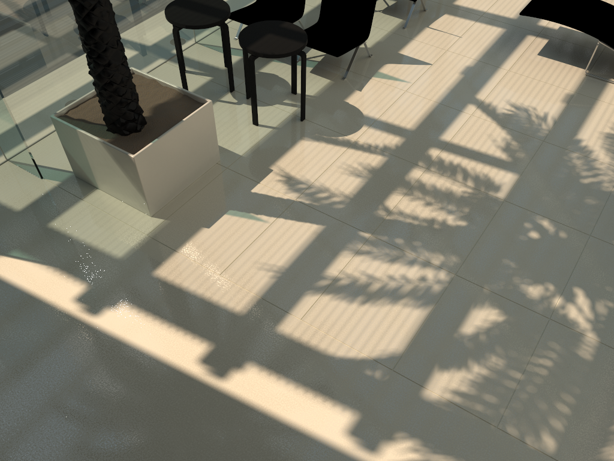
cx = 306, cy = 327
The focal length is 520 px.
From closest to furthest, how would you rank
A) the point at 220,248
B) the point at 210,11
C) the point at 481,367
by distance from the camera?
the point at 481,367, the point at 220,248, the point at 210,11

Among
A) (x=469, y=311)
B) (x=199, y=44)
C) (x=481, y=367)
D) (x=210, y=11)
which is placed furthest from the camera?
(x=199, y=44)

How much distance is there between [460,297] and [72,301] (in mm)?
3145

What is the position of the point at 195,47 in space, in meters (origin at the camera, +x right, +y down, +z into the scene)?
(-1.39, -3.50, 6.53)

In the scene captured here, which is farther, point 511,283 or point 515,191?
point 515,191

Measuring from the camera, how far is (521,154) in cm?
541

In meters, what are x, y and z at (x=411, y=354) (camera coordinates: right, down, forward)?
(0.79, 0.20, 3.97)

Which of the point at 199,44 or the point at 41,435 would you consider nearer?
the point at 41,435

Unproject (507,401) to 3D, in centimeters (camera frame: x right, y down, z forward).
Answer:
(144, 53, 375)

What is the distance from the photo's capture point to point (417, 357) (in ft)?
13.0

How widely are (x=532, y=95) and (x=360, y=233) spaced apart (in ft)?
10.2

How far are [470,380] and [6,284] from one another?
3.77 meters

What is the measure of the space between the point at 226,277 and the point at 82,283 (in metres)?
1.18

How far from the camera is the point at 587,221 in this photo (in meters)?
4.85

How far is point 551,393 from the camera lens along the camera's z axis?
12.5 ft

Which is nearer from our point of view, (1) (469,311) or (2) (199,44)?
(1) (469,311)

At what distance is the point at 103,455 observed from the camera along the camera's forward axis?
3.46m

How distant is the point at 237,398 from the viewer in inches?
147

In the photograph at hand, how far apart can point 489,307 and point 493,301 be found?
0.26 ft

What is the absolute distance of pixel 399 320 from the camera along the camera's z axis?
415cm

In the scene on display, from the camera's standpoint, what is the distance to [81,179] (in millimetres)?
5045

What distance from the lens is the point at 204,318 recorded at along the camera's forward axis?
13.5ft

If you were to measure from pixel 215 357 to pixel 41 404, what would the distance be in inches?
49.1
